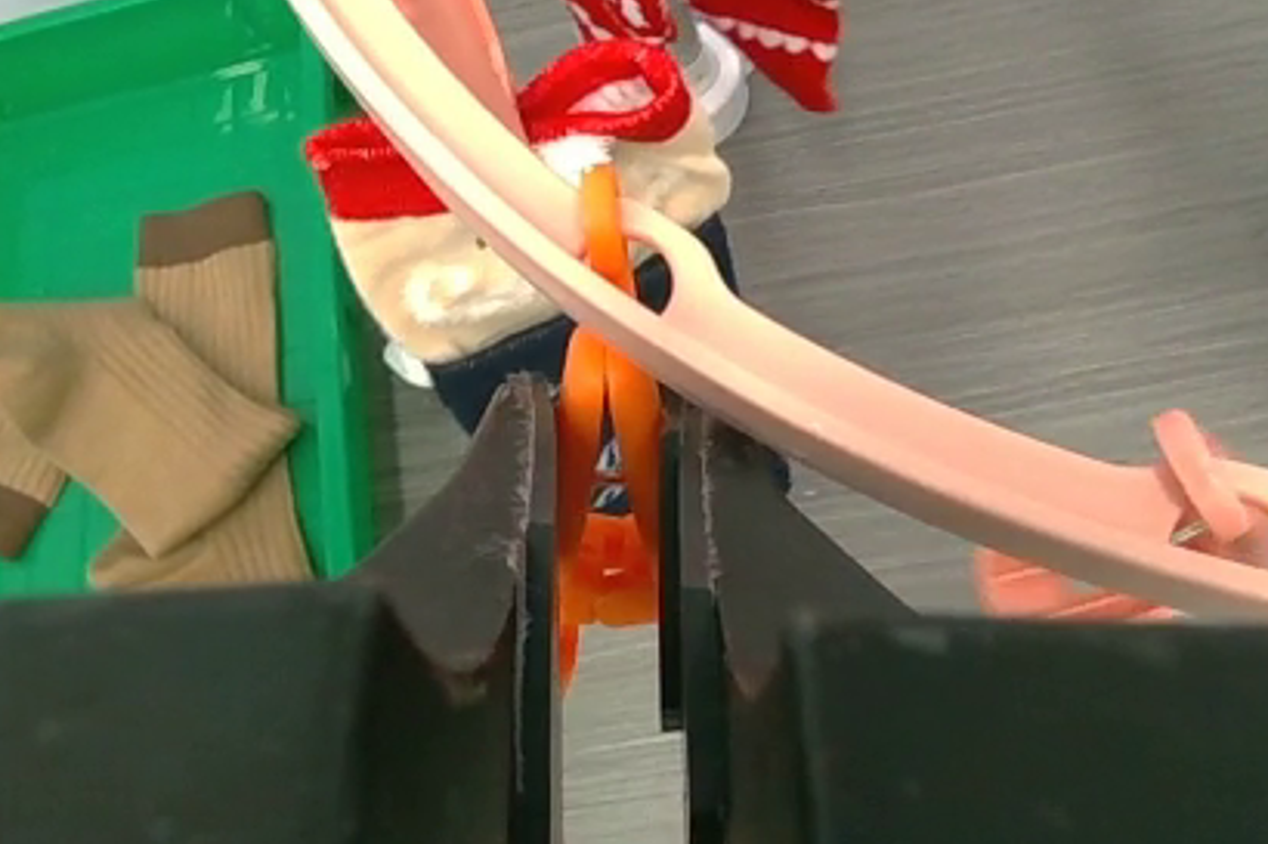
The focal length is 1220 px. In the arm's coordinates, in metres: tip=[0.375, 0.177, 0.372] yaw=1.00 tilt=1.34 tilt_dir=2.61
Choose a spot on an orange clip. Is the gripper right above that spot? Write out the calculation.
Orange clip: at (613, 391)
Where the gripper would land: (634, 428)
Gap right in the image ≈ 0.002 m
Gap up in the image ≈ -0.003 m
Image right, in the arm's axes = (cos(yaw), sin(yaw)) = (cos(1.00), sin(1.00)) = (0.540, 0.841)
Image up, in the arm's axes = (-sin(yaw), cos(yaw)) = (-0.841, 0.540)
Move = gap right · image right + gap up · image up = 0.002 · (0.540, 0.841) + (-0.003) · (-0.841, 0.540) = (0.004, 0.000) m
New position = tip + move = (0.375, 0.177) + (0.004, 0.000) = (0.379, 0.177) m
Distance to move = √(0.004² + 0.000²) = 0.004 m
Lined up (within 0.02 m)? 0.004 < 0.02, so yes
